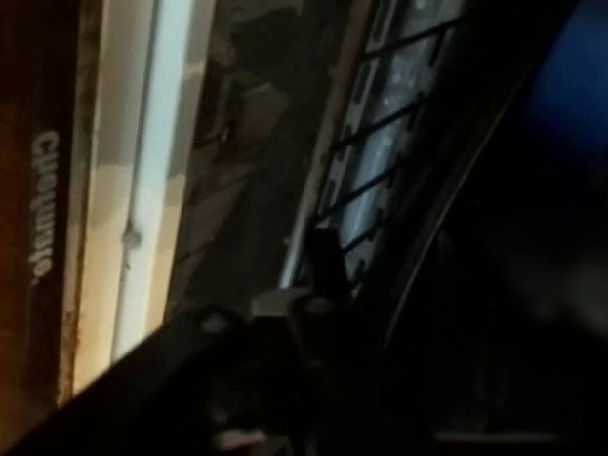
**Question:** Estimate how far from the lens the spot at 238,182 is.
A) 8 inches B) 37 inches C) 18 inches
**Answer:** A

**Question:** Work out which of the spot at 282,79 and the spot at 229,254 is closer to the camera.
A) the spot at 229,254 B) the spot at 282,79
**Answer:** B

**Question:** In the actual world, the spot at 1,303 is how far from the spot at 46,61?
A) 5 inches B) 19 inches C) 10 inches D) 3 inches
**Answer:** D

**Question:** What's the range from the camera to the spot at 46,61?
A) 6 inches B) 3 inches
**Answer:** A

**Question:** From the camera, how far is the spot at 90,213?
A) 2 inches B) 4 inches C) 6 inches
**Answer:** C

**Question:** What is the distance between the camera and the spot at 151,215?
A) 15 inches B) 7 inches C) 3 inches D) 1 inch
**Answer:** B

